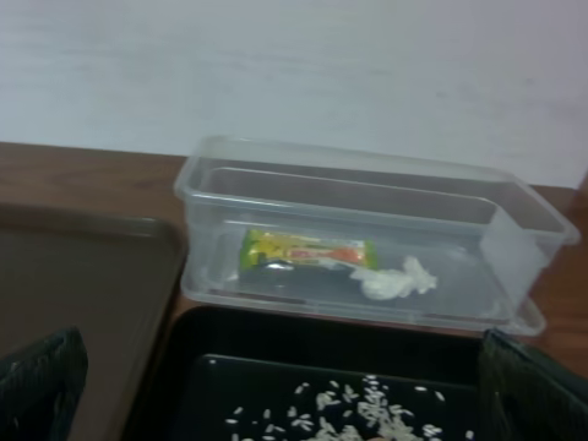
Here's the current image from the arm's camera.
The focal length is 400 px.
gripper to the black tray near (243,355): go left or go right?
left

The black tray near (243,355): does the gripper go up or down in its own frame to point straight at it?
down

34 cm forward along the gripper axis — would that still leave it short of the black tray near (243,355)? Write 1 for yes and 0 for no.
0

